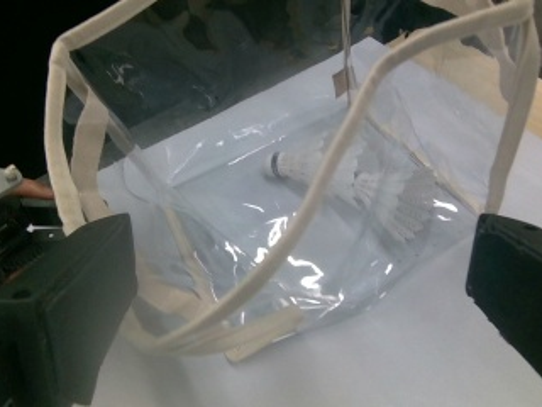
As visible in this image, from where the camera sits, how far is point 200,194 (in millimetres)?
389

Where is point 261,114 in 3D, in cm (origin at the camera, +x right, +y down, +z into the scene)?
(-1.1, -10.9, 45.1)

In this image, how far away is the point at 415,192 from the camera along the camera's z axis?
1.112 feet

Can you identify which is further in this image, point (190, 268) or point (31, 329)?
point (190, 268)

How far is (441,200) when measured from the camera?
0.332 meters

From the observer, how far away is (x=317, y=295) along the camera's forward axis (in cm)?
30.0

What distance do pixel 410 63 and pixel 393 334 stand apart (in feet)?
1.108

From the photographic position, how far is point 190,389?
0.902ft

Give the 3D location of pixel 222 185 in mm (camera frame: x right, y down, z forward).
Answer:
(-51, -19, 392)

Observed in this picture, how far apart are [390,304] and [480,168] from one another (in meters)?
0.163

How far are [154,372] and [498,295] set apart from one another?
273 millimetres

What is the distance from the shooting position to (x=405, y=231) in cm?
31.9

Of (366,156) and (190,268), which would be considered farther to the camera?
(366,156)

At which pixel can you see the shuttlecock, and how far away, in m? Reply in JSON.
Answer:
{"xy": [366, 182], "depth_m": 0.358}

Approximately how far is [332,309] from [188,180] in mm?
211

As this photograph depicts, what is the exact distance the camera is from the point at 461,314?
10.70 inches

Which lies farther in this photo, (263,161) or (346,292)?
(263,161)

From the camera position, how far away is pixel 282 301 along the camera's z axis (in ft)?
0.988
